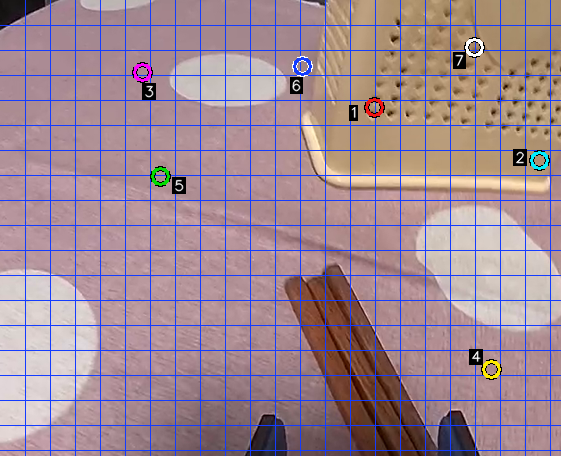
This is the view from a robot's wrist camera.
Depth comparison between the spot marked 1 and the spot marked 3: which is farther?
the spot marked 3
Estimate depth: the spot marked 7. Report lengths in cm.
18.2 cm
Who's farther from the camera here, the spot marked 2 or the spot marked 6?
the spot marked 6
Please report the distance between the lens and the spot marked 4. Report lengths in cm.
16.0 cm
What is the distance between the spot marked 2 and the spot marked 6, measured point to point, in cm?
16.0 cm
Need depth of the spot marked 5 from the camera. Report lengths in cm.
21.9 cm
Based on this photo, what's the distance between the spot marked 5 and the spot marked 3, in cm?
10.8 cm
